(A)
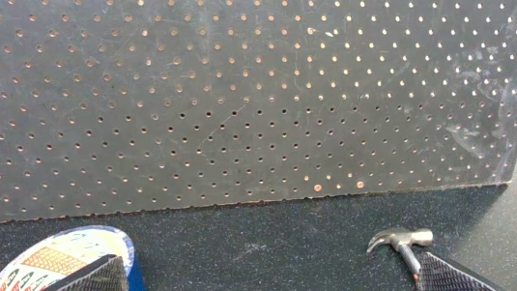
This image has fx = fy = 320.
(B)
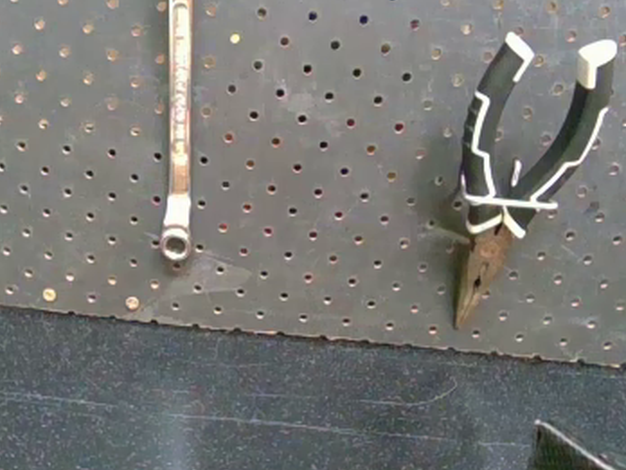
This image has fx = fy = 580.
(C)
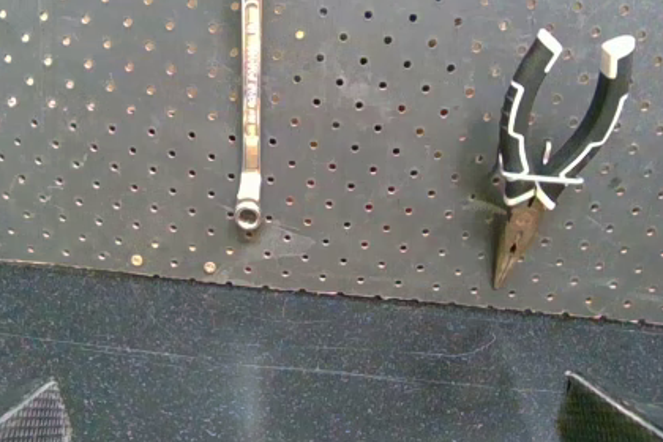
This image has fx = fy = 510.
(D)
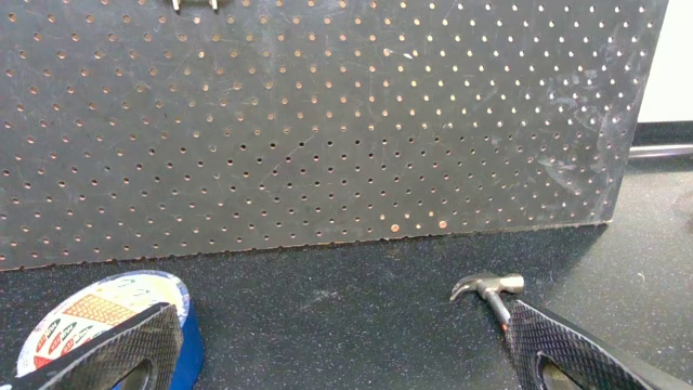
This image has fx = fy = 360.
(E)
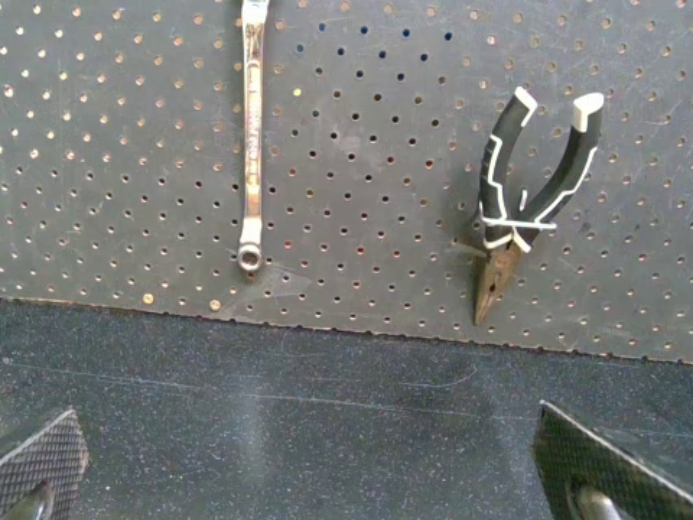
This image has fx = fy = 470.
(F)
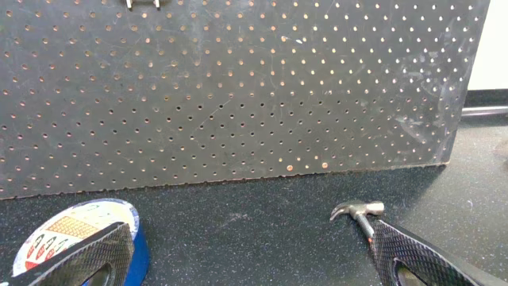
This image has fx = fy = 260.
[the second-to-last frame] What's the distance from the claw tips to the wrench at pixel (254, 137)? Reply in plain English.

Straight-line range from the fingertips to the wrench at pixel (254, 137): 9.5 inches.

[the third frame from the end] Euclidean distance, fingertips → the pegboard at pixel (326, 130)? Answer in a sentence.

The straight-line distance between the gripper tips and the pegboard at pixel (326, 130) is 9.3 inches.

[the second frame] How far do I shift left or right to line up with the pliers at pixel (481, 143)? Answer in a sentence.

In the left-right direction, the pliers at pixel (481, 143) are displaced from the claw by 4.1 inches right.

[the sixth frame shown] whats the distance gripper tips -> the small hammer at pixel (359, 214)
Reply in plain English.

Distance from the fingertips to the small hammer at pixel (359, 214): 9.2 inches.

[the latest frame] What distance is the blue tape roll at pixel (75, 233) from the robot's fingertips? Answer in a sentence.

The separation between the fingertips and the blue tape roll at pixel (75, 233) measures 8.5 inches.

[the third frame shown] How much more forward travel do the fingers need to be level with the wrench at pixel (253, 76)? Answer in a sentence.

The along-axis distance from the fingertips to the wrench at pixel (253, 76) works out to 9.3 inches.

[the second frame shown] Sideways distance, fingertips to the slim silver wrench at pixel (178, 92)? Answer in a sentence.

The side-to-side move that centers the gripper on the slim silver wrench at pixel (178, 92) is 1.7 inches left.

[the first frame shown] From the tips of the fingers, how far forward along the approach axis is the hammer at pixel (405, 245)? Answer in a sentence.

Along the tool axis, the hammer at pixel (405, 245) sits beyond the tool tip by 5.9 inches.

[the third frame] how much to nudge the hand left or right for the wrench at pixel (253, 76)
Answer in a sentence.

Centering the tool tip on the wrench at pixel (253, 76) calls for a sideways translation of 1.7 inches left.

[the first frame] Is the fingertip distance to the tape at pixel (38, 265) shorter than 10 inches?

Yes.

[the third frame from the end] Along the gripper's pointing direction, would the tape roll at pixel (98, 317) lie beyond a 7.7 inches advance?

No.

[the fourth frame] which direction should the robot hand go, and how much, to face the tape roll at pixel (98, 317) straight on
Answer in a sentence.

For a straight-on approach to the tape roll at pixel (98, 317), shift the end effector 6.4 inches left and 4.1 inches down.

